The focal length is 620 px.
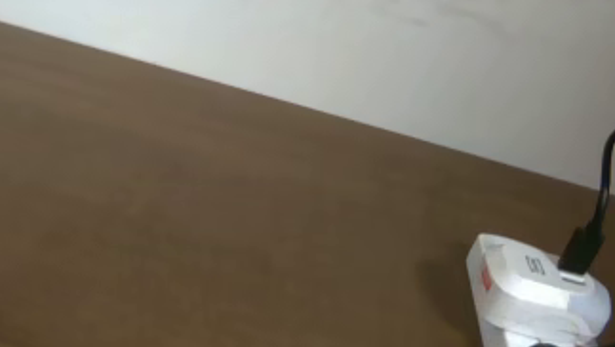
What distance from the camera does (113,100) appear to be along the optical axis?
0.536 meters

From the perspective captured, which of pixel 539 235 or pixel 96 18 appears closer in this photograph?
pixel 539 235

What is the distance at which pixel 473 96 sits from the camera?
626 mm

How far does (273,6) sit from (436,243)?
0.889ft

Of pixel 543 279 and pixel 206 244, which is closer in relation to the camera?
pixel 543 279

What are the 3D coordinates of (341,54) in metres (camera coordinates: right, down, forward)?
(0.032, -0.117, 0.612)

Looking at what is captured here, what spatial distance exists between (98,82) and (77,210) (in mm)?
202

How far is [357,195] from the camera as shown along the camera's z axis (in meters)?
0.517

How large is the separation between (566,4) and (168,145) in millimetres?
378

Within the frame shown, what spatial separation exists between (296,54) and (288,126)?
78 mm

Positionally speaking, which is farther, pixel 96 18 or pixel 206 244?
pixel 96 18

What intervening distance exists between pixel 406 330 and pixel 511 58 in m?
0.323

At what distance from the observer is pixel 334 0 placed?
587mm

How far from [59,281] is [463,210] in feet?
1.126

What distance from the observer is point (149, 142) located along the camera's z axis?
1.618 feet

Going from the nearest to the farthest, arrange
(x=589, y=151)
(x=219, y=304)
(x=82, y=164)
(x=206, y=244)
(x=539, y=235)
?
(x=219, y=304) < (x=206, y=244) < (x=82, y=164) < (x=539, y=235) < (x=589, y=151)

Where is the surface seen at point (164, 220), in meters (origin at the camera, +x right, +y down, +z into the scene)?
(-0.097, 0.032, 0.413)

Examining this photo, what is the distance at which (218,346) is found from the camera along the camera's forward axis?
0.334 meters

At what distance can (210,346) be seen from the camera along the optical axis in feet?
1.091

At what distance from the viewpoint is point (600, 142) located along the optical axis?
642 mm

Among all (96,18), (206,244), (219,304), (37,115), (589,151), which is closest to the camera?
(219,304)

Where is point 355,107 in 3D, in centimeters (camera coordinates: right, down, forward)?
(4.6, -6.7, 63.8)

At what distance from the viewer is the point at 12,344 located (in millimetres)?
291
